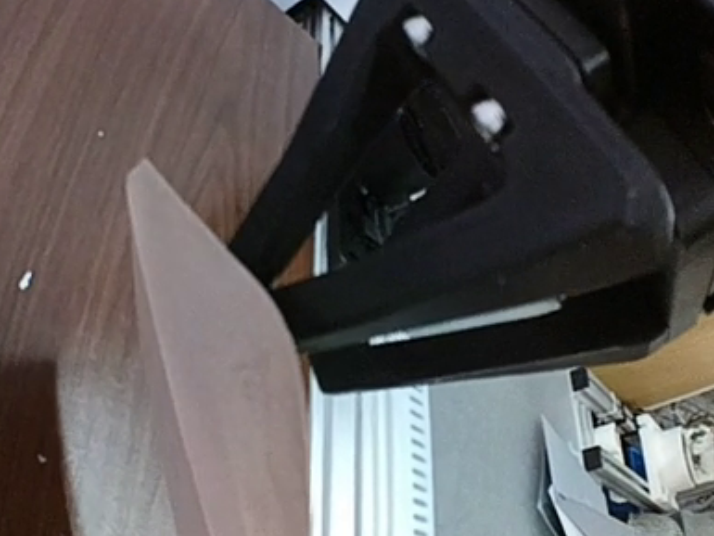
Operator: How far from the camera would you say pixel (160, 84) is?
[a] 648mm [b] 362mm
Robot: [b]
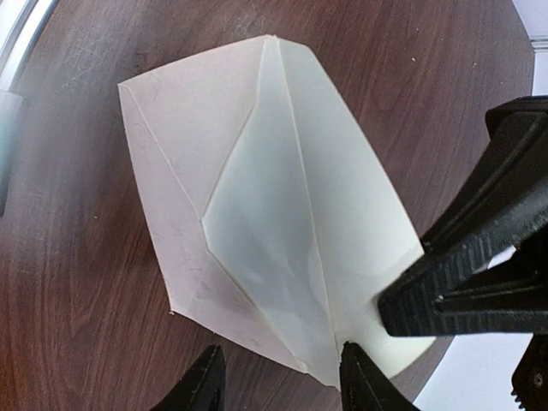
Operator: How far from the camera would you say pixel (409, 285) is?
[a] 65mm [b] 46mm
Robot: [a]
